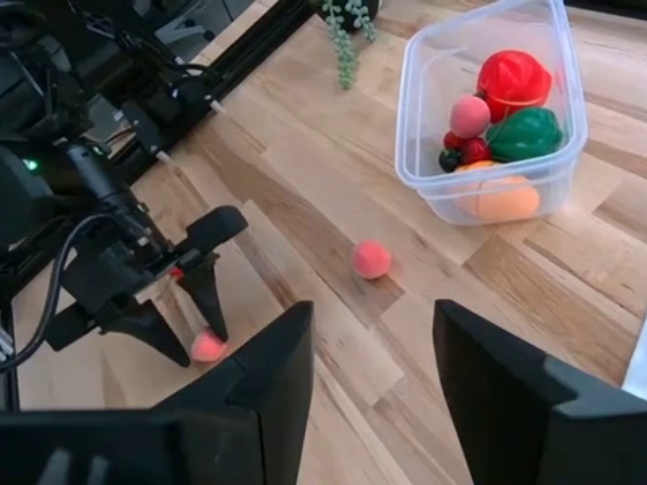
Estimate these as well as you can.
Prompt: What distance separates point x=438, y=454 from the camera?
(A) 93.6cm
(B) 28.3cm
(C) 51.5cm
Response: (B)

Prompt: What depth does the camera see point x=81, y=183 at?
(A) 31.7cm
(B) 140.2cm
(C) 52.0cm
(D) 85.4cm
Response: (A)

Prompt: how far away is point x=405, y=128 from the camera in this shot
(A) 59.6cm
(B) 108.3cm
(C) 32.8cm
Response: (C)

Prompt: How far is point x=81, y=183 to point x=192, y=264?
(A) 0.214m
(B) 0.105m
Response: (B)

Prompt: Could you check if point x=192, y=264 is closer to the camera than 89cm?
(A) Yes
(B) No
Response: (A)

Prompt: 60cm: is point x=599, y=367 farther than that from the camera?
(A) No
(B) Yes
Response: (A)

